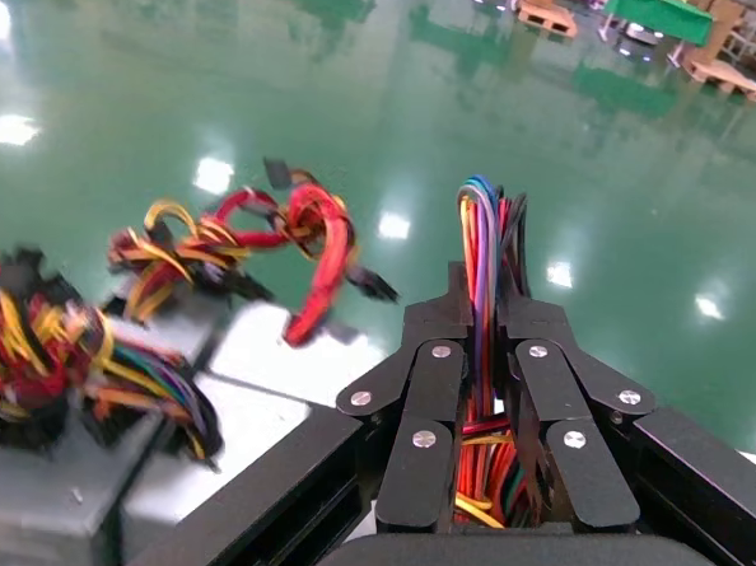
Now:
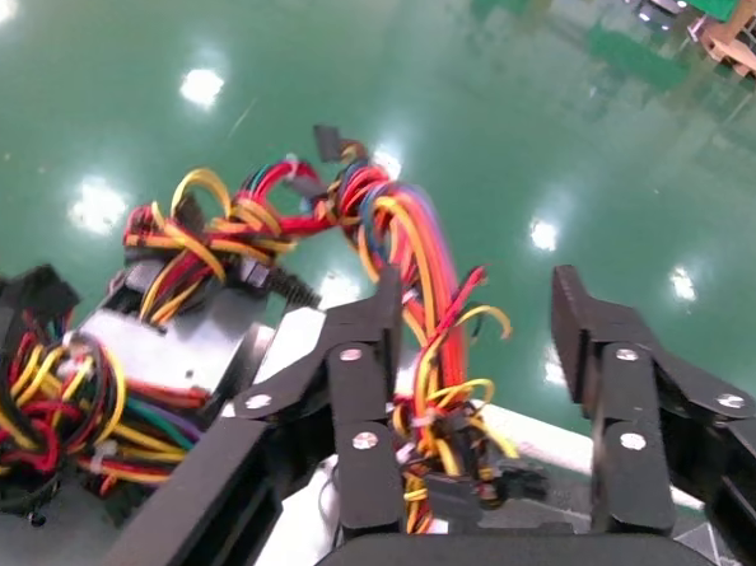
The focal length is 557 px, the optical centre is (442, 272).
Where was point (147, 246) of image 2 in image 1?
[127, 259]
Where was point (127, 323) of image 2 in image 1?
[121, 324]
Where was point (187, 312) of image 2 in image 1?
[163, 310]
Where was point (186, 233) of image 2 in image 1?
[156, 246]
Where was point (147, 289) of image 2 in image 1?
[130, 293]
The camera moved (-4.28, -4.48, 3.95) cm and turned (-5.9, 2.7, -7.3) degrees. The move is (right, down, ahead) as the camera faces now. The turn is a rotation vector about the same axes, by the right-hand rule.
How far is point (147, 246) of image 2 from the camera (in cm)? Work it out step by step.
Same point in image 1: (127, 259)
Lens distortion: small
Without the rotation = (127, 259) rotated by (5.9, -2.7, 7.3) degrees = (96, 157)
Shift in y = 157 - 246 = -89 px
Pixels from centre = 157 - 272 = -115 px
Depth = (focal length * move down - pixels from centre * move ahead) / shift = (557 * (-4.48) - (-115) * 3.95) / (-89) = (-2495.36 - (-454.25)) / (-89) = -2041.11 / (-89) = 22.9 cm
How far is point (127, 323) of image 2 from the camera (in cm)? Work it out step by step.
Same point in image 1: (121, 324)
Lens distortion: small
Without the rotation = (121, 324) rotated by (5.9, -2.7, 7.3) degrees = (85, 223)
Shift in y = 223 - 323 = -100 px
Pixels from centre = 223 - 272 = -49 px
Depth = (focal length * move down - pixels from centre * move ahead) / shift = (557 * (-4.48) - (-49) * 3.95) / (-100) = (-2495.36 - (-193.55)) / (-100) = -2301.81 / (-100) = 23.0 cm
